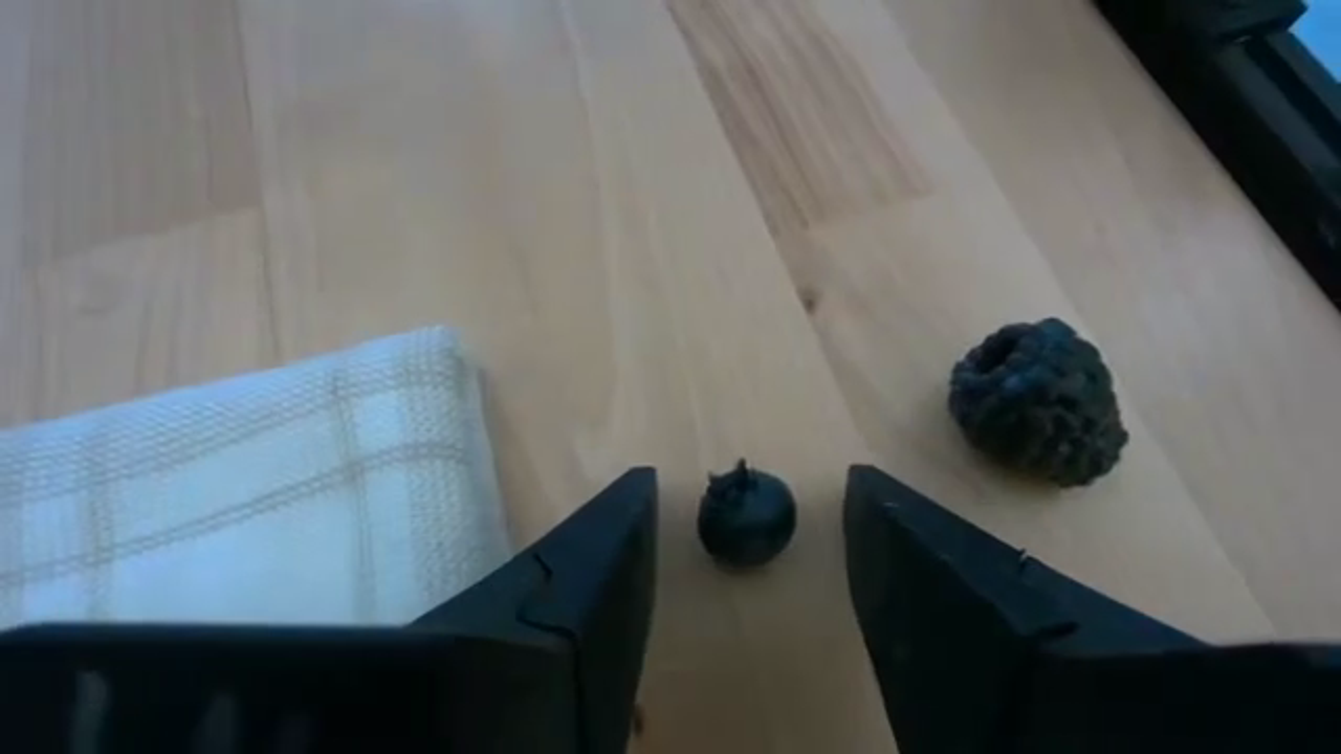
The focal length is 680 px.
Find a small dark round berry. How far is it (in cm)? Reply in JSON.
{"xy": [746, 514], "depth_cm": 10.3}
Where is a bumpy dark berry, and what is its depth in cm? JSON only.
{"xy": [1040, 398], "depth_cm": 10.2}
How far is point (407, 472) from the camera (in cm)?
9.5
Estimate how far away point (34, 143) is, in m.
0.143
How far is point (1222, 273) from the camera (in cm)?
12.7
